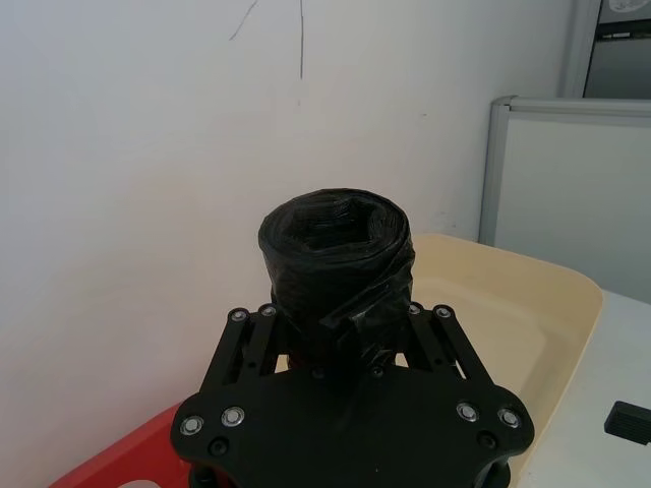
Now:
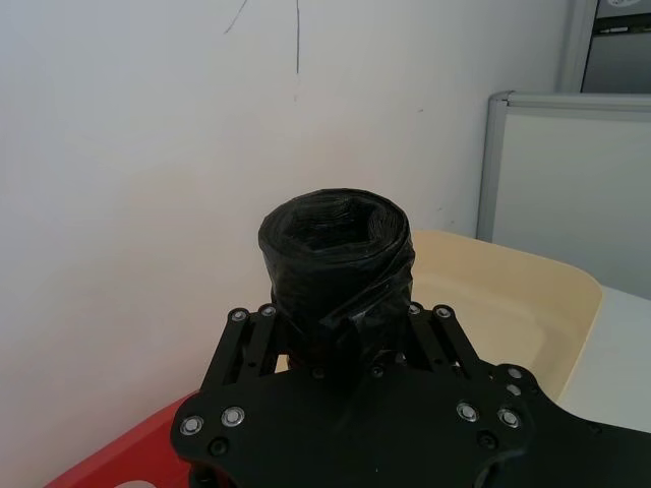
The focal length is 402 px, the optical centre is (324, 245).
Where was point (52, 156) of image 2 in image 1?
[59, 157]
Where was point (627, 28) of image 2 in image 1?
[629, 34]
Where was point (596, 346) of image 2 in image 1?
[597, 350]
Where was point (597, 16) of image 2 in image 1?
[599, 22]
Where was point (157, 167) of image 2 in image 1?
[161, 169]
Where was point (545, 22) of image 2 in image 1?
[548, 28]
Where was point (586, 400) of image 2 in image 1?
[587, 404]
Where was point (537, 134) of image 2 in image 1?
[539, 139]
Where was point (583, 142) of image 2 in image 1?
[585, 147]
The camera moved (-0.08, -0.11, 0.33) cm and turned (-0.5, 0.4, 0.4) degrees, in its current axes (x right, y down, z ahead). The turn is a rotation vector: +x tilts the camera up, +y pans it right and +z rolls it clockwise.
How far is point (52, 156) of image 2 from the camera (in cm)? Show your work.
Same point in image 1: (59, 157)
Lens distortion: small
Without the rotation = (59, 157) rotated by (0.5, -0.4, -0.4) degrees = (54, 155)
Disparity in x = 54 - 52 = 2 px, too small to triangulate
Depth ~ 27.3 cm
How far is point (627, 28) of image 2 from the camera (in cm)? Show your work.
Same point in image 1: (629, 34)
Lens distortion: small
Without the rotation = (629, 34) rotated by (0.5, -0.4, -0.4) degrees = (625, 29)
Disparity in x = 625 - 627 = -2 px, too small to triangulate
Depth ~ 90.9 cm
